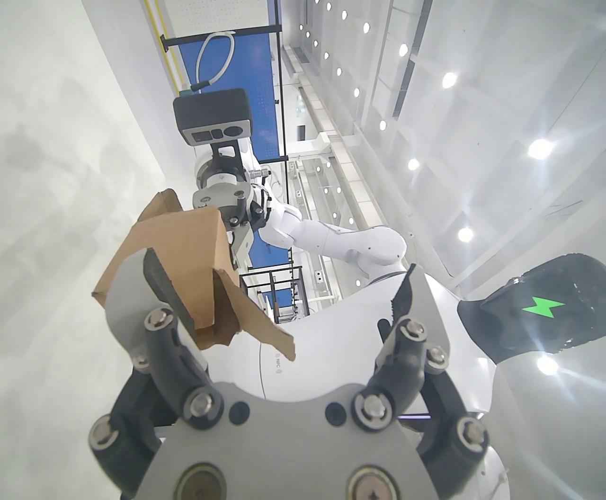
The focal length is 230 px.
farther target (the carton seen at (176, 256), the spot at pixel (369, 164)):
The spot at pixel (369, 164)
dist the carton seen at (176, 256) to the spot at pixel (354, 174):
6.6 meters
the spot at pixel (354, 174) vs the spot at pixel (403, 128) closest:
The spot at pixel (403, 128)
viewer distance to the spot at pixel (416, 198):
4.7 meters
